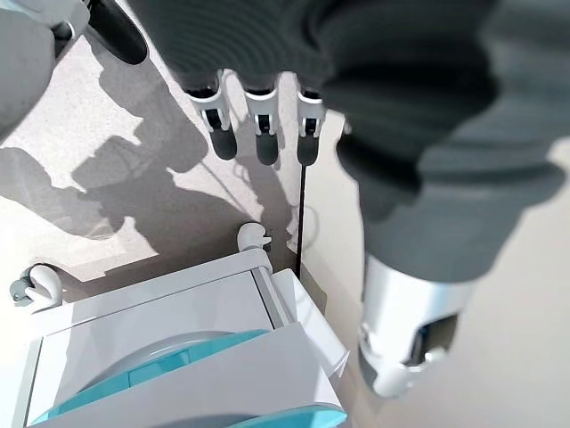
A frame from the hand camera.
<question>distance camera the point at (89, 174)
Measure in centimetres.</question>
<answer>Roughly 65 cm</answer>
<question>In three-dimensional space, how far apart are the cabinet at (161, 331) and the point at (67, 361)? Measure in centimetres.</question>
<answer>Roughly 19 cm</answer>
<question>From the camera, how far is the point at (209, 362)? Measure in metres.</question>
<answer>Roughly 0.30 m</answer>
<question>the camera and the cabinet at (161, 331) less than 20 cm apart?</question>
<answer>No</answer>
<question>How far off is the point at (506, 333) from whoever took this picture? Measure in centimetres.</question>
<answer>Roughly 39 cm</answer>
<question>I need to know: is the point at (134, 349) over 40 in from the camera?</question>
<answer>No</answer>
